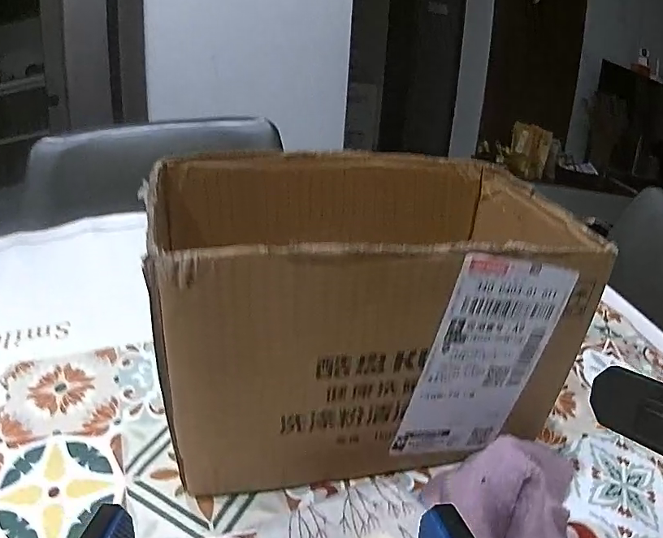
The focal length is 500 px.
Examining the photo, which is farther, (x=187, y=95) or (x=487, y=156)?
(x=487, y=156)

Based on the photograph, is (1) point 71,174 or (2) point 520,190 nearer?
(2) point 520,190

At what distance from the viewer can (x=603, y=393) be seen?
0.129 meters

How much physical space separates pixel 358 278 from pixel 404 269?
20 millimetres

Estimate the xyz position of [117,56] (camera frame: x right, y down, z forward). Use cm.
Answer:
(-56.0, -62.4, 121.7)

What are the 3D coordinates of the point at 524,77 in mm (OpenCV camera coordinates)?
(1057, -1094, 2473)

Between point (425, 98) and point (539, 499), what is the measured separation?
3.190 meters

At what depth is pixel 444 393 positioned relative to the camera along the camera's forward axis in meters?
0.250

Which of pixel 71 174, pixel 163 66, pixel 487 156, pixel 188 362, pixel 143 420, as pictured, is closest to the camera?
pixel 188 362

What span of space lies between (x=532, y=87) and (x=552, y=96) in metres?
0.162

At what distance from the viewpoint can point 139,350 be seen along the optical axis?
1.201 feet

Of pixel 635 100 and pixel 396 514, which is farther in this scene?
pixel 635 100

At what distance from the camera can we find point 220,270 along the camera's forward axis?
183 millimetres

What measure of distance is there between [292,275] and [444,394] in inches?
4.43

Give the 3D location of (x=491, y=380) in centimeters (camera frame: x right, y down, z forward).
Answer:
(8.7, 5.6, 25.5)

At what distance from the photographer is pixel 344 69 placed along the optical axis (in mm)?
1440

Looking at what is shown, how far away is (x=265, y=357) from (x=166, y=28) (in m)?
1.291

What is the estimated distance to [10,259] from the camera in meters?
0.500

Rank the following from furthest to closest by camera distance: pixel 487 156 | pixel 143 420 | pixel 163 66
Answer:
pixel 487 156 → pixel 163 66 → pixel 143 420

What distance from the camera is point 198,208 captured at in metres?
0.315

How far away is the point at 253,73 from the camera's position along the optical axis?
1.350 meters

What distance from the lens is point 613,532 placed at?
0.809 feet

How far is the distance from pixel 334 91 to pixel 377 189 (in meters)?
1.221
